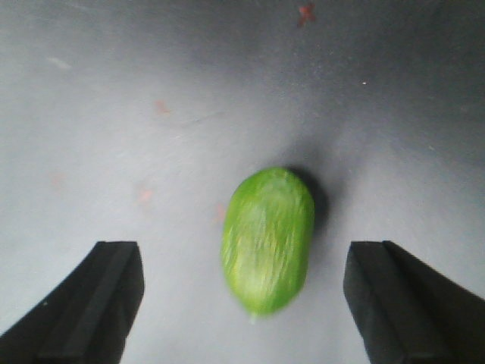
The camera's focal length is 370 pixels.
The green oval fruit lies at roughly 19.7cm from the camera.
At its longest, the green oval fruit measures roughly 8.4cm.
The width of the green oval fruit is 4.9cm.
